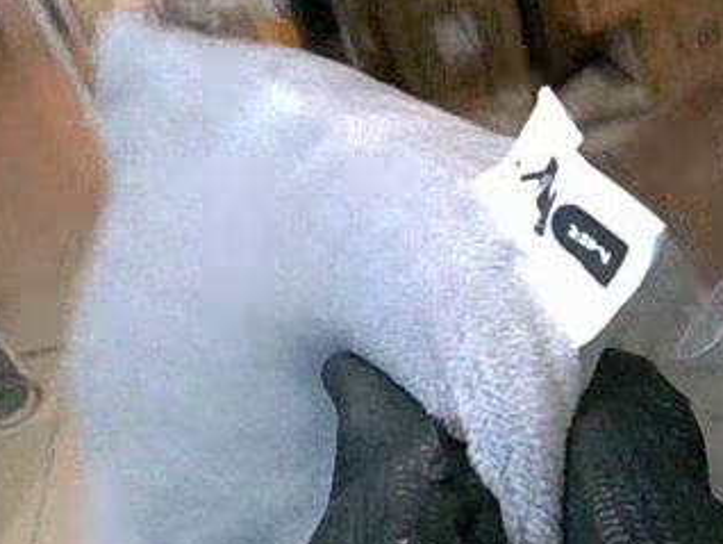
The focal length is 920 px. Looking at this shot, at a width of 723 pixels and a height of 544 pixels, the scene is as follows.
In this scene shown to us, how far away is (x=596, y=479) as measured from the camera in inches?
2.54

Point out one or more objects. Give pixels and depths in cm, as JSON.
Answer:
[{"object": "white tag", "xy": [569, 224], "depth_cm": 8.3}]

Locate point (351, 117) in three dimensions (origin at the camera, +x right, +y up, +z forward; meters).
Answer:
(-0.001, 0.021, 0.123)

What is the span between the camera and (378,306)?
8.9 cm

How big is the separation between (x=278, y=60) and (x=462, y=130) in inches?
1.87

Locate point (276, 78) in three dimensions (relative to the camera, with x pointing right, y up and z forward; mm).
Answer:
(-13, 30, 144)

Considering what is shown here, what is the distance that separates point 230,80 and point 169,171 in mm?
18

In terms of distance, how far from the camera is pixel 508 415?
6.9 centimetres

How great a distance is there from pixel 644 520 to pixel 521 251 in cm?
2.9

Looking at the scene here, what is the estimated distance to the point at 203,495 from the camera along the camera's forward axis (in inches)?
5.00

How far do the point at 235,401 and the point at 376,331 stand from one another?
0.039 metres

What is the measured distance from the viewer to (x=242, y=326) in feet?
0.389

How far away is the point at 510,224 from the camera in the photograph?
0.086 metres

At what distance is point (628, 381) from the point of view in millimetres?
75

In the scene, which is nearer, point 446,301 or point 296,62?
point 446,301

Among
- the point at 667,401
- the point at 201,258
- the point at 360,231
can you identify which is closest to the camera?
the point at 667,401

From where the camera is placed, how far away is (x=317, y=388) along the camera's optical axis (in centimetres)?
10.8

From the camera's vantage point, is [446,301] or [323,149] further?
[323,149]
